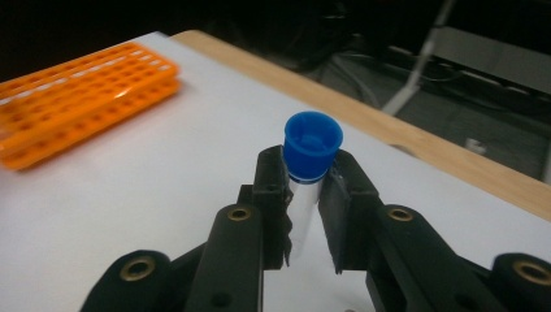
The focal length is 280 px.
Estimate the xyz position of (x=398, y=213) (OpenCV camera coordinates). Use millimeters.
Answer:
(31, 15, 71)

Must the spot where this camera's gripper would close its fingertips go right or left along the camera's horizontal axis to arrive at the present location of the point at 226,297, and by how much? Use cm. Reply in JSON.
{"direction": "left", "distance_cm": 1.7}

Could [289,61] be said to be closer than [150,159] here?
No

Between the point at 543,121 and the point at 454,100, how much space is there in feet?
1.517

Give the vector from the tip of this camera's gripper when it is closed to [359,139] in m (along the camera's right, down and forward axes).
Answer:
(0.111, -0.029, 0.289)

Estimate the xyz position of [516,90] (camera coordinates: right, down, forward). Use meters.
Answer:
(1.485, -0.400, 1.723)

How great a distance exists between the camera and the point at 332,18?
5.508 feet

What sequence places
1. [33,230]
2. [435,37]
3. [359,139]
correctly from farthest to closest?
[435,37]
[359,139]
[33,230]

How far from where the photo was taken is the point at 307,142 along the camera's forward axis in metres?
0.085

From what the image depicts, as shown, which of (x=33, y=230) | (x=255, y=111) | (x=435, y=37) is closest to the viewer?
(x=33, y=230)

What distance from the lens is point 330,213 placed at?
0.087m

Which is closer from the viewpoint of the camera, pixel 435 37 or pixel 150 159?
pixel 150 159

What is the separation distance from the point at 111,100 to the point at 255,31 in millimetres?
1341

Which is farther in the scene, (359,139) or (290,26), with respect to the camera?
(290,26)

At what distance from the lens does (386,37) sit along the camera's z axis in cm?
156.0

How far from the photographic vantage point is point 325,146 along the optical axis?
0.084 metres

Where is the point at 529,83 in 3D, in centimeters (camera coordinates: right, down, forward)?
(119.9, -33.7, 132.2)

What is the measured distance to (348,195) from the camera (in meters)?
0.075

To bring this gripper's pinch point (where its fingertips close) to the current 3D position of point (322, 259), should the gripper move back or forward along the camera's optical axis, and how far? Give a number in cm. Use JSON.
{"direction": "forward", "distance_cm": 16.4}

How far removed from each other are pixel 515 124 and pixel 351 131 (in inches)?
64.02

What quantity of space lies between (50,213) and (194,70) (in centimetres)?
31.2

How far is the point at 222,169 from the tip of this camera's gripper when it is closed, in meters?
0.247

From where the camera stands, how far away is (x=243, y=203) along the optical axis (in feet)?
0.244

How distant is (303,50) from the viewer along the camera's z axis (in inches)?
63.31

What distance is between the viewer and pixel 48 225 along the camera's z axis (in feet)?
0.925

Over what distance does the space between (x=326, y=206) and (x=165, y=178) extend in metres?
0.282
